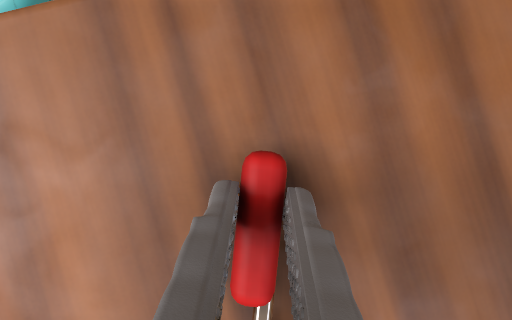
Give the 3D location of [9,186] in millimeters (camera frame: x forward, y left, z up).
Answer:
(173, 120, -13)

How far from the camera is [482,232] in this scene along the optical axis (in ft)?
0.639

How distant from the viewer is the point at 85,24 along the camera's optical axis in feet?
0.591

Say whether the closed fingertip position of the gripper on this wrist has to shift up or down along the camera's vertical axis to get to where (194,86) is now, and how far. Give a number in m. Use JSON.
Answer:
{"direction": "up", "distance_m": 0.057}

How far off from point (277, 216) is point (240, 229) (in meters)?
0.018

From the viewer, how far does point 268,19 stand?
0.189 metres

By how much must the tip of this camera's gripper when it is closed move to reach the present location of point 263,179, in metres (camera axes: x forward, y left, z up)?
(-0.010, -0.001, 0.010)

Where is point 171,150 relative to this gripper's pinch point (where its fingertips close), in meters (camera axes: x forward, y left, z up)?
(0.014, 0.046, 0.024)

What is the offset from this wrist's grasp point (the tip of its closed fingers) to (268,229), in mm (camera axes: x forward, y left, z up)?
(-9, -3, -12)

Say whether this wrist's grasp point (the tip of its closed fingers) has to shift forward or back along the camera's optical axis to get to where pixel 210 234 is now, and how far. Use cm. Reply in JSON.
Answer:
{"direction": "back", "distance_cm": 5.0}

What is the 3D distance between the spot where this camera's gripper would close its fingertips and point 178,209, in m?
0.044

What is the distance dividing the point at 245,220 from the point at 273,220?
0.012 metres

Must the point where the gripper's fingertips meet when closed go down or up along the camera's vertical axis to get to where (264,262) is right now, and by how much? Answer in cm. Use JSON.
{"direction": "down", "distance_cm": 2.7}

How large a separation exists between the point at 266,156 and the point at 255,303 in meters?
0.066

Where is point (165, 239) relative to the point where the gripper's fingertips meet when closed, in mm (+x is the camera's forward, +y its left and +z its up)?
(12, 48, -21)

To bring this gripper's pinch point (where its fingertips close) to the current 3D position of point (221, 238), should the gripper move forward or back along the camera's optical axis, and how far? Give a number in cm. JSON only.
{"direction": "back", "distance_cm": 5.0}

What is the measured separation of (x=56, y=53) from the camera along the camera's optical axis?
178mm

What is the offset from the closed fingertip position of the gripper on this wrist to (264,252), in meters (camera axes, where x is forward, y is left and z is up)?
(-0.009, -0.001, -0.022)

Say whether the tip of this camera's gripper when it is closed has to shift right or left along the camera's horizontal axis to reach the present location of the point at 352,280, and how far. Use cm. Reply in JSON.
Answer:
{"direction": "right", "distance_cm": 4.8}

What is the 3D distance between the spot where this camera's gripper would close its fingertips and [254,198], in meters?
0.010
